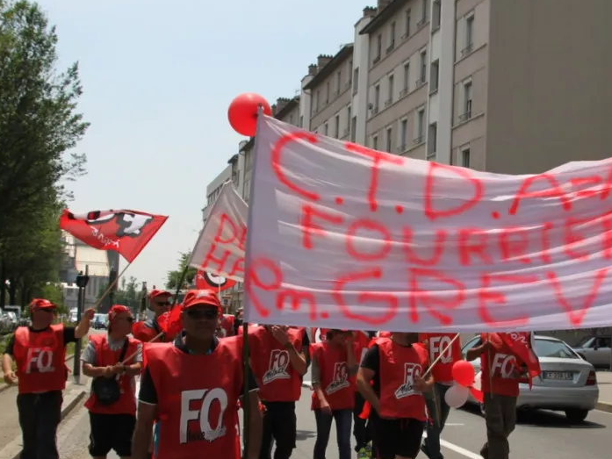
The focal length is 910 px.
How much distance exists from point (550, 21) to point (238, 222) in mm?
32162

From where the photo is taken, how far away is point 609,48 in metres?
39.3

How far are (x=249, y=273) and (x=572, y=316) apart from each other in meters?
1.41

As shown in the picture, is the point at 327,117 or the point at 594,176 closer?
the point at 594,176

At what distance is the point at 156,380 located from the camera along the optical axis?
453 centimetres

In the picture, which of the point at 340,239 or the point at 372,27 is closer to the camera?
the point at 340,239

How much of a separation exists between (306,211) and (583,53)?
122ft

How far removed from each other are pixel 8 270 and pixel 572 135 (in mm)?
44729

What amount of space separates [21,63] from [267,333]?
30722 millimetres

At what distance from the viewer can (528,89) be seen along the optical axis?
124ft

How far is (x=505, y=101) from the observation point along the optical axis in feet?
124

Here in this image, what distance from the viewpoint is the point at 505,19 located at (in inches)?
1497

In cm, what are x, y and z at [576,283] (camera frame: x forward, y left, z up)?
(403, -120, -24)

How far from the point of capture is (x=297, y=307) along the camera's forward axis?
157 inches

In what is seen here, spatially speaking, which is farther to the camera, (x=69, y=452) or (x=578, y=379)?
(x=578, y=379)

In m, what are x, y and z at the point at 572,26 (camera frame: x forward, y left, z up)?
(38.92, -11.28, 8.59)

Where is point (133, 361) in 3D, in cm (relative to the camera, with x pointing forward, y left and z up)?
(825, 156, -119)

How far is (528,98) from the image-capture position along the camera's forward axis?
3784 centimetres

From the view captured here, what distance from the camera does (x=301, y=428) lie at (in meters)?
14.2

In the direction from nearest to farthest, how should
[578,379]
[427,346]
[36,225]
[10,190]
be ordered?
1. [427,346]
2. [578,379]
3. [10,190]
4. [36,225]

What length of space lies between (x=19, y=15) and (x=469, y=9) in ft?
60.7

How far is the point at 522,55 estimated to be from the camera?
125 feet

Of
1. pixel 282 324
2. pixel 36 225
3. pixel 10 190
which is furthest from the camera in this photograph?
pixel 36 225
